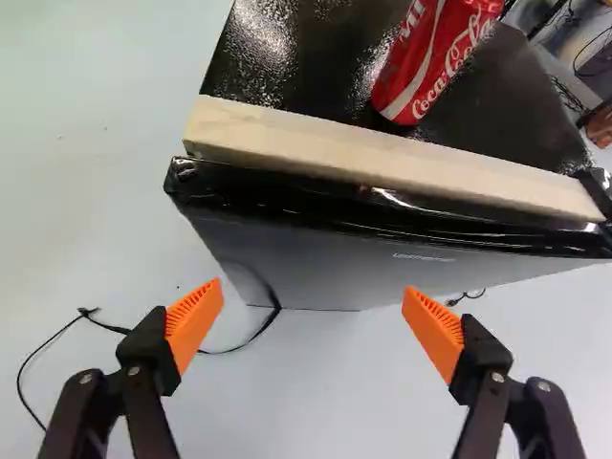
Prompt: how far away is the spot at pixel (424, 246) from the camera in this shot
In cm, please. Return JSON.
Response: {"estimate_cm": 23.2}

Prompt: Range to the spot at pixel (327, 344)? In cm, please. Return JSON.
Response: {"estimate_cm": 88.1}

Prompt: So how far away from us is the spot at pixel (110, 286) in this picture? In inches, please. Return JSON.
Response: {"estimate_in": 30.3}

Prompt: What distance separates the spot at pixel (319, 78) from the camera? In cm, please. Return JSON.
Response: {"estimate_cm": 24.2}

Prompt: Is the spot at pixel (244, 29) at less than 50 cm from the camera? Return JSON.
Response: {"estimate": true}

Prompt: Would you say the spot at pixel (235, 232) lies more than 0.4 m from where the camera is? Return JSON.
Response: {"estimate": false}

